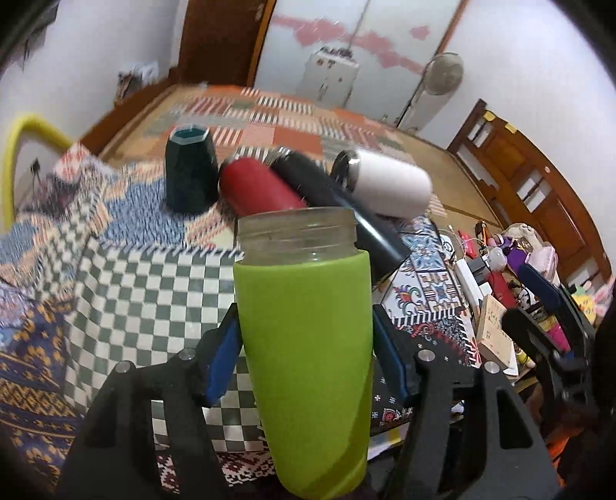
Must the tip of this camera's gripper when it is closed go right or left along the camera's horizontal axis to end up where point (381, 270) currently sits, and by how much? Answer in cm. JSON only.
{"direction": "right", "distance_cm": 6.9}

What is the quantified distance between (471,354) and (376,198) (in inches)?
9.77

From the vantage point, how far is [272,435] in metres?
0.090

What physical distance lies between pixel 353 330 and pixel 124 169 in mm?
383

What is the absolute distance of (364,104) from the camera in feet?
6.181

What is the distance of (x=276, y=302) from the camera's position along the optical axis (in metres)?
0.084

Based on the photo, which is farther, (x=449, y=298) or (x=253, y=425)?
(x=449, y=298)

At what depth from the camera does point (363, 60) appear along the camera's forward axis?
153.4 cm

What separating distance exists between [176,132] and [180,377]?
24.0 centimetres

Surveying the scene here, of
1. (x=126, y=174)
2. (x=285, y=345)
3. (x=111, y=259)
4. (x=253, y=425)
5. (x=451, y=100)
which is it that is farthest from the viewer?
(x=451, y=100)

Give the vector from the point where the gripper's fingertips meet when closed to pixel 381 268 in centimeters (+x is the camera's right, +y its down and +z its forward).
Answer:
(6.9, -1.5, 8.4)

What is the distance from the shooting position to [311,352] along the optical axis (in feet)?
0.272

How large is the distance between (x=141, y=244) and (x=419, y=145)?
4.946 feet

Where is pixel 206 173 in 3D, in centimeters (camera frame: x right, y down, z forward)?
(-11.2, -8.3, 23.6)

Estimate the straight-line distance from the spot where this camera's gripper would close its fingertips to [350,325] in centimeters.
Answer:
4.6

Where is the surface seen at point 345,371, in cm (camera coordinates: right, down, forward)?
(1.5, 5.0, 8.6)

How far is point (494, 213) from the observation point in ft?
3.610

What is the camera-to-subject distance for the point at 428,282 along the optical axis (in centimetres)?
29.3

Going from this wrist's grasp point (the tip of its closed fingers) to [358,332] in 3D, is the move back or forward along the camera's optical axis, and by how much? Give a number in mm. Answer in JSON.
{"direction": "back", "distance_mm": 40}

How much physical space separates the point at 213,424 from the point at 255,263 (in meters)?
0.145

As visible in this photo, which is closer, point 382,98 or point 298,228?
point 298,228

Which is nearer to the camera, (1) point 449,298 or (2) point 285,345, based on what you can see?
(2) point 285,345

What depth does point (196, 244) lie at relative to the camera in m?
0.232

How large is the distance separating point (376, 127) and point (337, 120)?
273 millimetres

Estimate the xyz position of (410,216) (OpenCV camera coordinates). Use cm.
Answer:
(15.5, -4.8, 33.5)

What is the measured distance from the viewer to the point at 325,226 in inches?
3.54

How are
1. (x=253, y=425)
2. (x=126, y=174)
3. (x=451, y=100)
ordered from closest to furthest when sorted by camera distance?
(x=253, y=425), (x=126, y=174), (x=451, y=100)
